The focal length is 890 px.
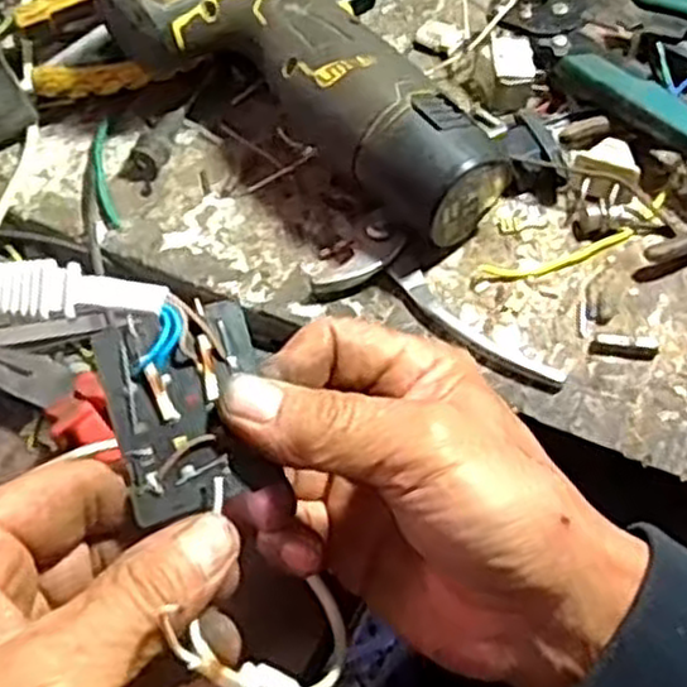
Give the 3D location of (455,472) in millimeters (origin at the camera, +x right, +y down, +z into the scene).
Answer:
(33, 36, 259)

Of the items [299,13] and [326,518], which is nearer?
[326,518]

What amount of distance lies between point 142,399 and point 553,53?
0.248m

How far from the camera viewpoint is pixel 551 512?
0.858 ft

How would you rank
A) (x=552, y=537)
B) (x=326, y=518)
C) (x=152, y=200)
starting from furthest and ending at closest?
(x=152, y=200)
(x=326, y=518)
(x=552, y=537)

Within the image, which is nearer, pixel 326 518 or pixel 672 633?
pixel 672 633

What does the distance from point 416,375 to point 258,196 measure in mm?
139

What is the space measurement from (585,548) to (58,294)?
6.78 inches

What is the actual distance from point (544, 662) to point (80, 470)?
14.8cm

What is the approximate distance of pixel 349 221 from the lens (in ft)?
1.251

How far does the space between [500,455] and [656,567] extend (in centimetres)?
5.9

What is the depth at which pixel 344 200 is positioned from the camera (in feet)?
1.242

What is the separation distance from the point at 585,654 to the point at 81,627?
0.142m

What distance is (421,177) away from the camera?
32.7cm

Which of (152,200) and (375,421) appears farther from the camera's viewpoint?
(152,200)

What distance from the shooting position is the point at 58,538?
262 mm

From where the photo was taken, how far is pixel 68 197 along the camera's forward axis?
0.408 m

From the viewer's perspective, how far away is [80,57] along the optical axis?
44.0 centimetres

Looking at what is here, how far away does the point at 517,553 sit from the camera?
258mm

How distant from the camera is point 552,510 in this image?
0.859ft

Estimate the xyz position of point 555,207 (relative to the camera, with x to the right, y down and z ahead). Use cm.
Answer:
(9.2, -5.9, 37.4)

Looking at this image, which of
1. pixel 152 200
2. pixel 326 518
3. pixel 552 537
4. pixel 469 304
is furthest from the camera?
pixel 152 200

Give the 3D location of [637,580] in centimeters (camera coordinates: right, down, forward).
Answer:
(8.9, 7.1, 26.8)
